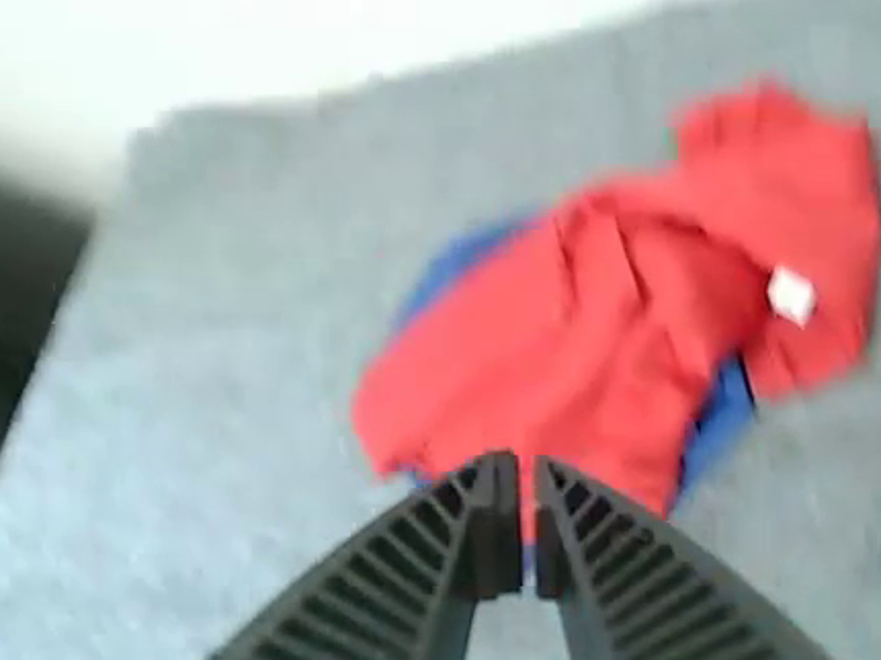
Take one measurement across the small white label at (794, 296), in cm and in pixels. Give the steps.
Physical span ≈ 1.7 cm
Endpoints: (769, 284), (813, 306)
Apparent span = √((813 - 769)² + (306 - 284)²) = 49 px
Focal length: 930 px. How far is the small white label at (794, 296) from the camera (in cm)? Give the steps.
Distance from the camera = focal length · physical span / apparent span = 930 · 1.7 / 49 = 32.3 cm
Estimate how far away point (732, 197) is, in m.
0.354
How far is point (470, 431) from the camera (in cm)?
34.4
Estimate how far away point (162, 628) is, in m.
0.361
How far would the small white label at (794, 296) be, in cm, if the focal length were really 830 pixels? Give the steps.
Distance from the camera = focal length · physical span / apparent span = 830 · 1.7 / 49 = 28.8 cm
